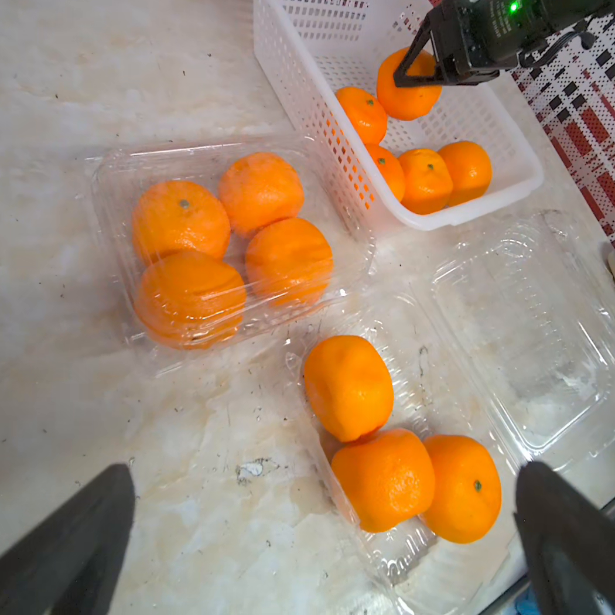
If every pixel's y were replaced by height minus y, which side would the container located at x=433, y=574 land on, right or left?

Right

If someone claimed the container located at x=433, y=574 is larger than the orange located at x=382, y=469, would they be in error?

No

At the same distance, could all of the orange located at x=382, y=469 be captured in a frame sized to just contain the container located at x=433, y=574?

Yes

